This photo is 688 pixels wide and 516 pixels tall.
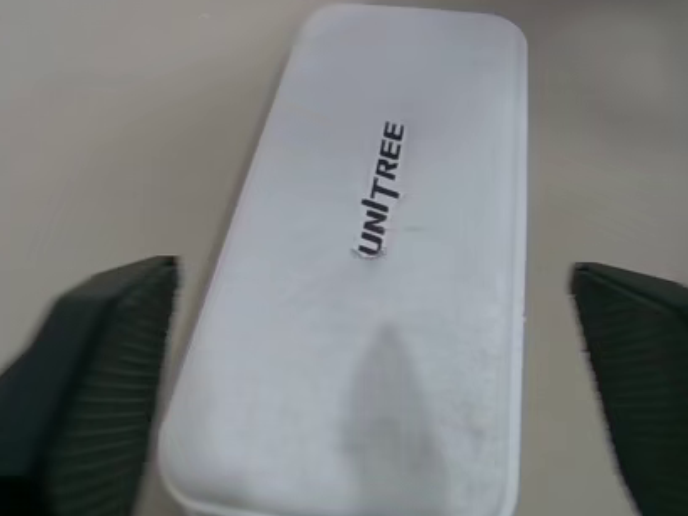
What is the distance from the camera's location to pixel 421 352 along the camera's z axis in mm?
149

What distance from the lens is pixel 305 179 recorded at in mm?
181

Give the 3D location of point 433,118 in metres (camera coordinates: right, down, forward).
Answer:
(0.026, -0.041, 0.192)

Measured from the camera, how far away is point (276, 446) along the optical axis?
139 mm

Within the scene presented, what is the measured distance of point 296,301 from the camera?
15.8 cm

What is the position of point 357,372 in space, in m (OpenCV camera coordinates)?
(0.003, 0.025, 0.147)

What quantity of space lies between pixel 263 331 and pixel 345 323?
1.9cm

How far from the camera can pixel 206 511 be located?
135 millimetres

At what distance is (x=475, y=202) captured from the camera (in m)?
0.173

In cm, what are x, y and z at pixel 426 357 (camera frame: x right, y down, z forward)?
(1.8, 2.2, 14.8)

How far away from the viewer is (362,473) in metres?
0.136

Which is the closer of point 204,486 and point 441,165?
point 204,486

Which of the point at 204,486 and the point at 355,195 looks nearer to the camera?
the point at 204,486

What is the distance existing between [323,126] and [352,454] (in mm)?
97

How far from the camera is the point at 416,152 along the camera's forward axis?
184mm

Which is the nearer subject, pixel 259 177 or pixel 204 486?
pixel 204 486

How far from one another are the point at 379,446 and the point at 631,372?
6.5cm

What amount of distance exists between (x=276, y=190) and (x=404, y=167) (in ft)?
0.116

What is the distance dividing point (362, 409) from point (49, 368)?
8.6 centimetres

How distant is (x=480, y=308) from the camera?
15.5 centimetres
